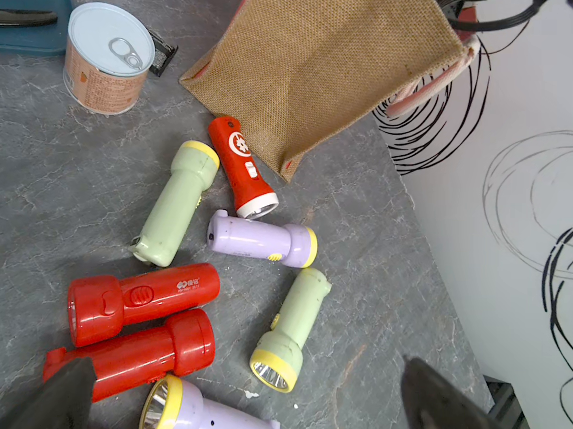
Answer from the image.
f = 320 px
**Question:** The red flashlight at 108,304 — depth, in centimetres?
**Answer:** 23.2 centimetres.

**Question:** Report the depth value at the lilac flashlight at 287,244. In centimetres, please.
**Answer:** 34.8 centimetres.

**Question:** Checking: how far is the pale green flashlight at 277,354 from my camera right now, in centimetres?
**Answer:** 29.3 centimetres.

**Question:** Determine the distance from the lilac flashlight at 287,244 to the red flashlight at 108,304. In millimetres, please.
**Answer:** 185 millimetres.

